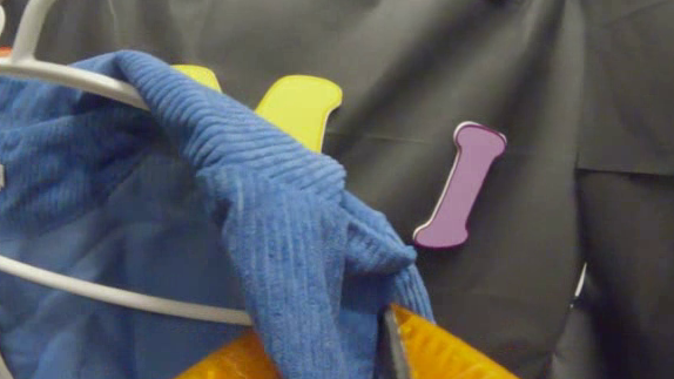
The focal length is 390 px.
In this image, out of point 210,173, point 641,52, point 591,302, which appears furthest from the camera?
point 591,302

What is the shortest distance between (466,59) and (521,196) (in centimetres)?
33.2

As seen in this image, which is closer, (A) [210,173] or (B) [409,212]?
(A) [210,173]

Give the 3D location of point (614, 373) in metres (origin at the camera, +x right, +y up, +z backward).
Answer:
(0.560, -0.444, -0.513)

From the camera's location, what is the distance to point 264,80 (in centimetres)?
62.5

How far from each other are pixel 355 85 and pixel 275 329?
59.1 cm

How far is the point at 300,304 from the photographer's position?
4.22 inches

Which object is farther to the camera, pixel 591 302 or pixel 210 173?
pixel 591 302

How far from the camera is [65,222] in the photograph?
166mm

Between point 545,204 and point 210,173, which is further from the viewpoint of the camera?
point 545,204

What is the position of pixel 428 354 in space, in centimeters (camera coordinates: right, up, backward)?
(2.9, -6.1, -10.7)

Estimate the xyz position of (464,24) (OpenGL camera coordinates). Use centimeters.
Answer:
(25.8, 37.5, -65.4)

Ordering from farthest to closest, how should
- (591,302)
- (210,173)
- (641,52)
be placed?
(591,302) > (641,52) > (210,173)

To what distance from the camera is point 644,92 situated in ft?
1.695

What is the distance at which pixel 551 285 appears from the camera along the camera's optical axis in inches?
27.51

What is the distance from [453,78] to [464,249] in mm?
379

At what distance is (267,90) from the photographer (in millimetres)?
627

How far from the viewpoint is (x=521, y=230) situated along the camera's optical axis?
2.279 feet

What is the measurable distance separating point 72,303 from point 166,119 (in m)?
0.130

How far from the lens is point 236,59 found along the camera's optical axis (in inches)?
24.25

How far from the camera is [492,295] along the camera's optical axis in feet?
2.311

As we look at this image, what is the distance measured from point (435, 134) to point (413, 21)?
249 millimetres

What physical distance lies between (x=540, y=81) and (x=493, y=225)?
1.212ft
